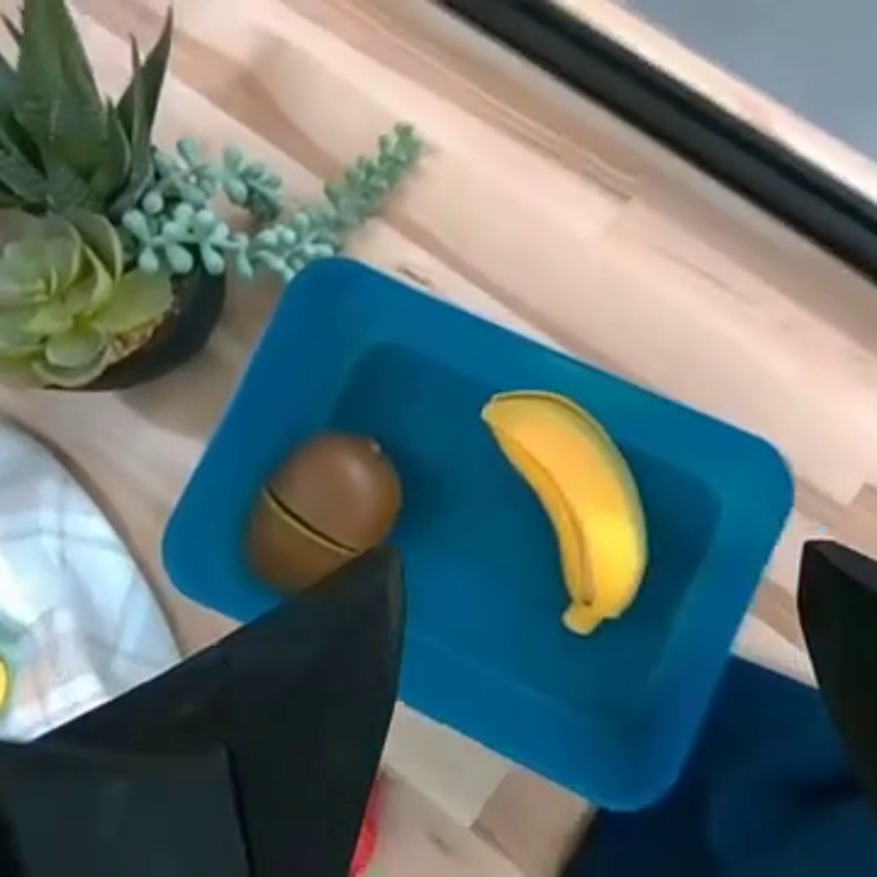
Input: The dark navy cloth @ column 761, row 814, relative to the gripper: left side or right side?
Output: right
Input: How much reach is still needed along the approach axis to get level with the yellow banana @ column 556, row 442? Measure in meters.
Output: around 0.183 meters
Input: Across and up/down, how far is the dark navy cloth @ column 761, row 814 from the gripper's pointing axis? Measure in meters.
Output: right: 0.067 meters, down: 0.162 meters
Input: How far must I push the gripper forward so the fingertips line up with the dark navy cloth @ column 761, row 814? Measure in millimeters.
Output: around 115 millimeters
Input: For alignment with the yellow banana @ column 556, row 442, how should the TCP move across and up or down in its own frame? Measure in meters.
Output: left: 0.004 meters, down: 0.050 meters
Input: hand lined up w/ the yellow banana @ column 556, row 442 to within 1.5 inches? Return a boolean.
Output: false
